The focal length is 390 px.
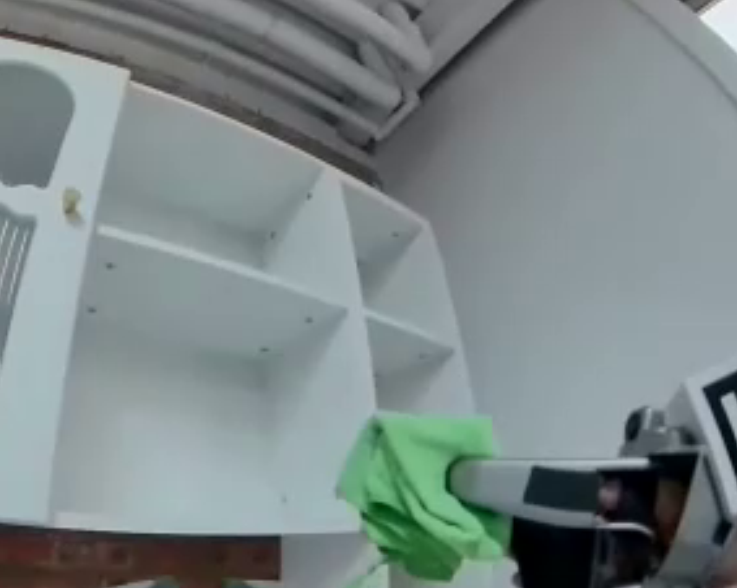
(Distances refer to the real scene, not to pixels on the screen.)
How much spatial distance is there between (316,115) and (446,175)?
0.51 meters

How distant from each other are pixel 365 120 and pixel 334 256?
3.116 feet

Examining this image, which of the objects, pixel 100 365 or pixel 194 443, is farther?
pixel 194 443

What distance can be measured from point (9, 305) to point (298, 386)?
1.578ft

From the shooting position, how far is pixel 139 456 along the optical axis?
493mm

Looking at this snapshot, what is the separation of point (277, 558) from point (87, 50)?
1518 millimetres

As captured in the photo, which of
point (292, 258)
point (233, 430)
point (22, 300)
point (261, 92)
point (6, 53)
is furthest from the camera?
point (261, 92)

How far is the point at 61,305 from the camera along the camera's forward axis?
0.951 feet

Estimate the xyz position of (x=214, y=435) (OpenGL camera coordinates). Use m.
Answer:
(-0.251, -0.241, -0.607)

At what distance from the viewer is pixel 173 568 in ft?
1.61

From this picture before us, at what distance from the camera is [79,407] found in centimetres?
45.8

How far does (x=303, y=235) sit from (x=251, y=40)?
0.82 metres

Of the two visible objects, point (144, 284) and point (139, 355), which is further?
point (139, 355)

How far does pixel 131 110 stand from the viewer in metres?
0.57

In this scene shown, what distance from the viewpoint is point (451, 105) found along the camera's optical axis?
155.1cm

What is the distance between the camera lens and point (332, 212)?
75.0 cm

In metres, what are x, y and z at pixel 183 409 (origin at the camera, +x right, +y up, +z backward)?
(-0.300, -0.190, -0.586)

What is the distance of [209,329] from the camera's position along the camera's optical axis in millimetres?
612

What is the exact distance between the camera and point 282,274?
80.0 centimetres

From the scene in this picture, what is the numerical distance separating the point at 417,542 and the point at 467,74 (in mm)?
1681

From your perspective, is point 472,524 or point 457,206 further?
point 457,206

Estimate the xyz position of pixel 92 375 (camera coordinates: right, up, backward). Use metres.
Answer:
(-0.418, -0.115, -0.495)

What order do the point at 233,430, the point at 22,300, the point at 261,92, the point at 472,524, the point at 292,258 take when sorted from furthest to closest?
the point at 261,92 → the point at 292,258 → the point at 233,430 → the point at 22,300 → the point at 472,524
